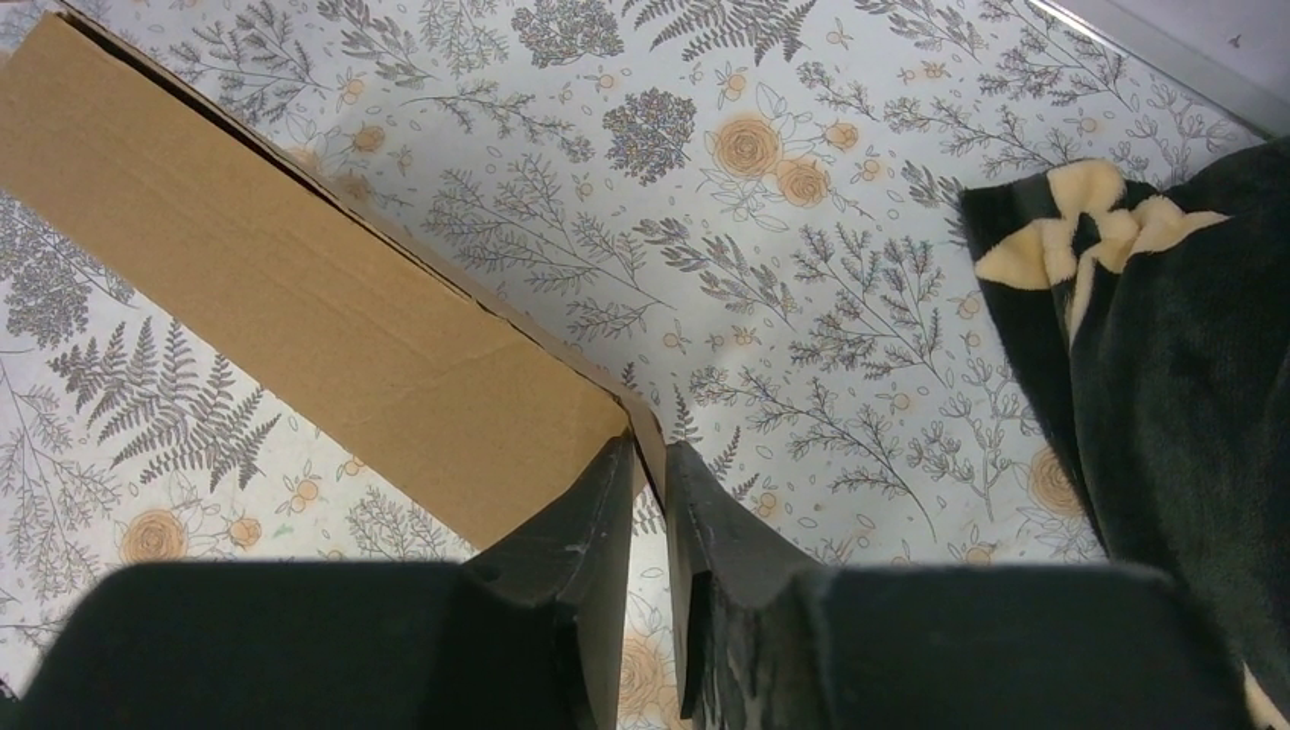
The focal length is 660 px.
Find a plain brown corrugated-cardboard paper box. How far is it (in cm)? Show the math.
Pixel: (458, 399)
Edges: (256, 377), (368, 220)
Span in the image = √((368 - 256)² + (377 - 220)²) = 193 px
Real span ≈ 6.1 cm
Distance from the camera = focal length × real span / span in the image = 660 × 6.1 / 193 = 20.9 cm
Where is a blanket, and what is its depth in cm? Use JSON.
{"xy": [1135, 272], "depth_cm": 32.2}
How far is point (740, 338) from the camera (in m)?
0.383
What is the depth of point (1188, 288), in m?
0.298
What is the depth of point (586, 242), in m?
0.397
